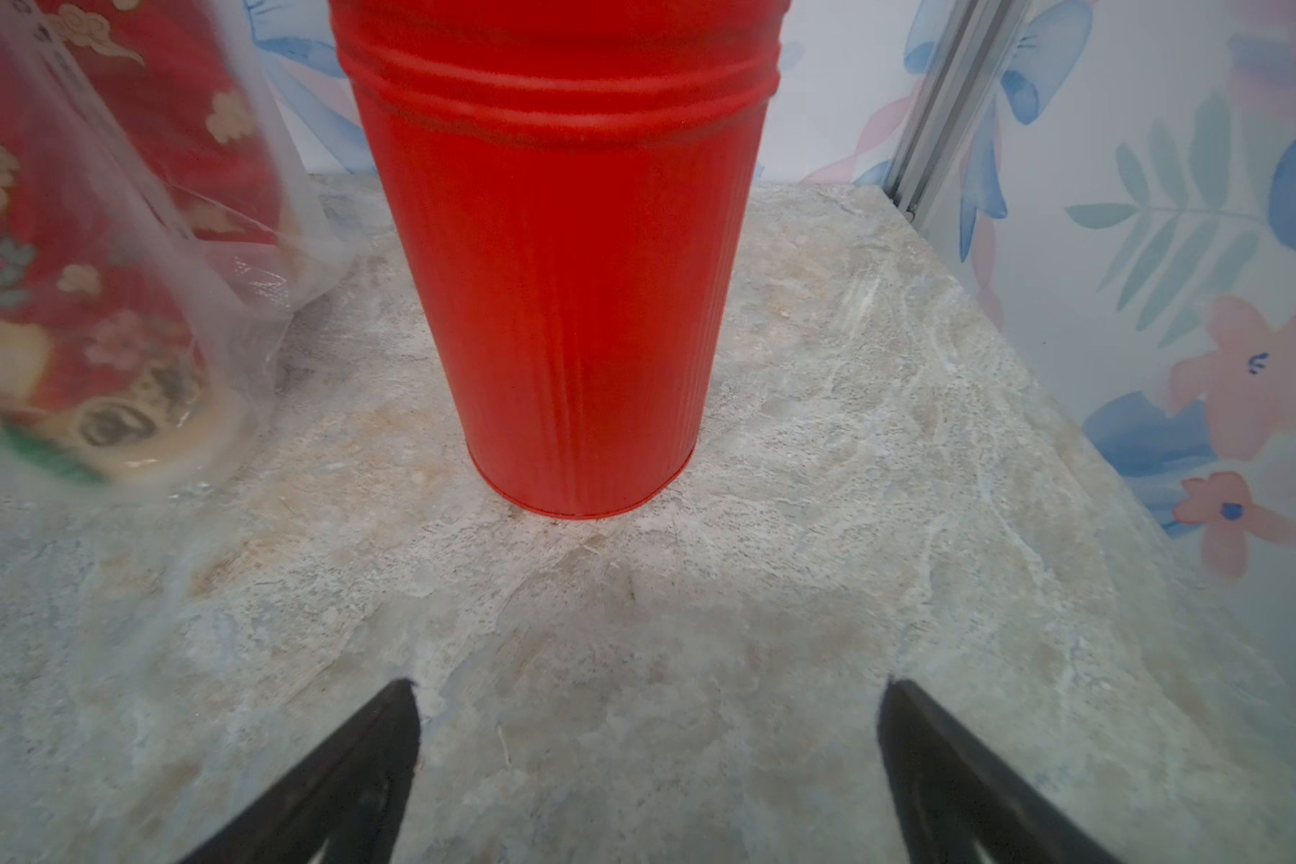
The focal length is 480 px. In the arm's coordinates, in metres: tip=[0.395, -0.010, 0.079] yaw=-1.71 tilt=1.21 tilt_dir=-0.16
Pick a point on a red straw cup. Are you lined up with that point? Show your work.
Red straw cup: at (564, 124)
Going straight down, the gripper lands at: (646, 776)
Offset right in the picture: about -0.026 m
Offset up in the picture: about 0.075 m
Picture right, in the arm's axes = (cos(yaw), sin(yaw)) = (cos(-1.71), sin(-1.71)) = (-0.139, -0.990)
Picture up, in the arm's axes = (-sin(yaw), cos(yaw)) = (0.990, -0.139)
Move = offset right * picture right + offset up * picture up = -0.026 * (-0.139, -0.990) + 0.075 * (0.990, -0.139) = (0.078, 0.015) m
Target = tip + move = (0.395, -0.010) + (0.078, 0.015) = (0.473, 0.005) m
Length of the move = sqrt(0.078^2 + 0.015^2) = 0.079 m
Lined up (within 0.02 m)? 0.079 >= 0.02, so no
